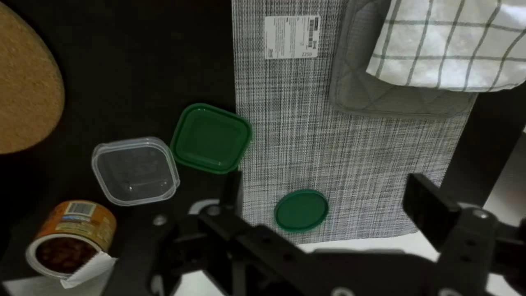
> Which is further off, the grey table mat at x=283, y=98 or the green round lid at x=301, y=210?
the green round lid
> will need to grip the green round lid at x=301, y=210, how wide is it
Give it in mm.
87 mm
